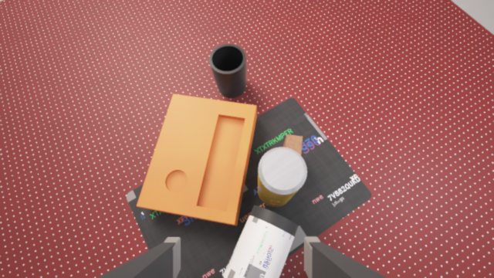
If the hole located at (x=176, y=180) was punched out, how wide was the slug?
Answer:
33 millimetres.
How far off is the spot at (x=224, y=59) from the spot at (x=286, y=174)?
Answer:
255 millimetres.
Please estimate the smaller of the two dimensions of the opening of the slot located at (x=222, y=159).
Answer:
43 millimetres.
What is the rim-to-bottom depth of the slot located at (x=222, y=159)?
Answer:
10 millimetres.
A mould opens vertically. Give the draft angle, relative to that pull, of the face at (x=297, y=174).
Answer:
90°.
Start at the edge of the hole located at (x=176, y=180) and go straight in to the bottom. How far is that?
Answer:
6 millimetres.
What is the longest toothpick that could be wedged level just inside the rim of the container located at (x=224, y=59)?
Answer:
50 millimetres.
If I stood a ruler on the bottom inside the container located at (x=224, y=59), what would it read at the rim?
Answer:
74 millimetres.
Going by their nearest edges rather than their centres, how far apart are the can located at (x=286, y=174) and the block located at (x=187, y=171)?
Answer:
22 millimetres.
